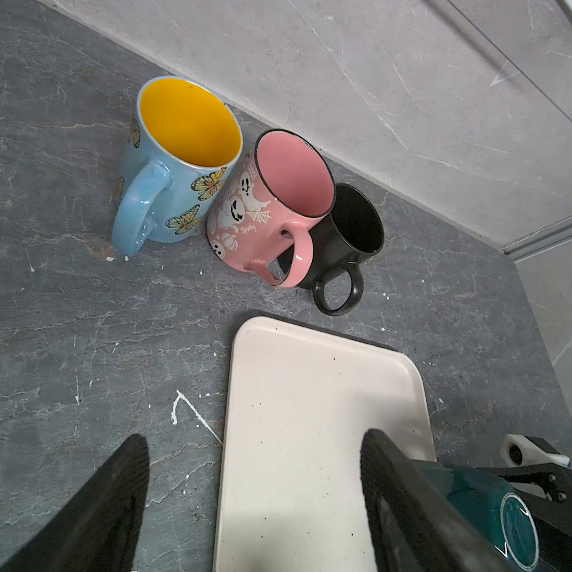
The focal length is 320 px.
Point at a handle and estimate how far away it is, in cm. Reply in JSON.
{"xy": [134, 223], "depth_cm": 22.4}
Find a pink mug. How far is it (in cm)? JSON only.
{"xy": [274, 201], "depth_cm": 25.9}
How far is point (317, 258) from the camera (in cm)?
34.3
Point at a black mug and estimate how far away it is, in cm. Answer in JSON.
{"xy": [357, 221], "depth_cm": 37.2}
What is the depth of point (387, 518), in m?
0.076
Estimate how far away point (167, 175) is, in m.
0.229
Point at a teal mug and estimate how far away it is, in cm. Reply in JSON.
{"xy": [172, 120], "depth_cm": 28.0}
